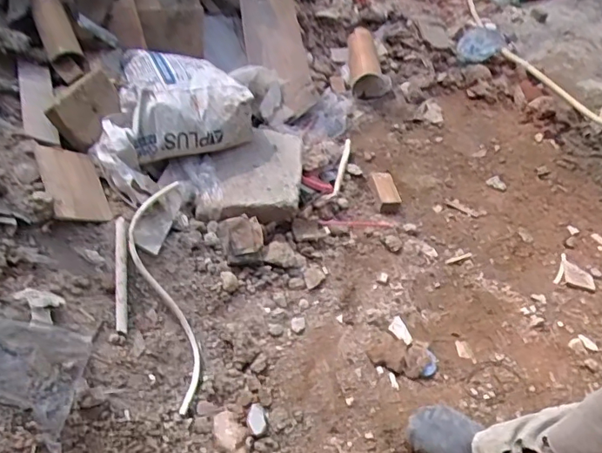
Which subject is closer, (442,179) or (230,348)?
(230,348)

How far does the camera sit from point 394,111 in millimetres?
1486

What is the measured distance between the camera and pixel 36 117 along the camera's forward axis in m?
0.888

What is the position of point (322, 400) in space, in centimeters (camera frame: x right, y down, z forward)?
(3.6, 29.0, 86.3)

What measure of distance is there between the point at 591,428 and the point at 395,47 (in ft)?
4.123

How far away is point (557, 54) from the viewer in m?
1.720

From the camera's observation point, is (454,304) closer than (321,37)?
Yes

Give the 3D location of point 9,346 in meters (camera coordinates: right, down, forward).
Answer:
(-0.365, 0.150, 0.645)

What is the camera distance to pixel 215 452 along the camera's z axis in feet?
2.538

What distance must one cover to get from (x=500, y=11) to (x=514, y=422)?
1.642 m

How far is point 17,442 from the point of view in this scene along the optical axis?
1.990ft

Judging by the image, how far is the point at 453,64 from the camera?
1587mm

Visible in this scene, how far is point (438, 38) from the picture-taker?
1.633m

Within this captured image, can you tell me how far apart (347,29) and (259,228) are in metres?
0.855

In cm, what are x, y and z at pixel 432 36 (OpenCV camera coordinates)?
(41.6, -60.1, 163.0)

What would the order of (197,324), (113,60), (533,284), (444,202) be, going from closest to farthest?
1. (197,324)
2. (113,60)
3. (533,284)
4. (444,202)

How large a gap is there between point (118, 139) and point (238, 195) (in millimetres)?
244

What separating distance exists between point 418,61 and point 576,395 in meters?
1.063

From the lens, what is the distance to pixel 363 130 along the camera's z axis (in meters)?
1.416

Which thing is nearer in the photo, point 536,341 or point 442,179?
point 536,341

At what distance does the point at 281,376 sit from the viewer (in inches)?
34.45

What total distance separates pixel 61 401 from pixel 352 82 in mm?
1137

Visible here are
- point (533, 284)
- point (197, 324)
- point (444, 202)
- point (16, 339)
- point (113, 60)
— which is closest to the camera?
point (16, 339)
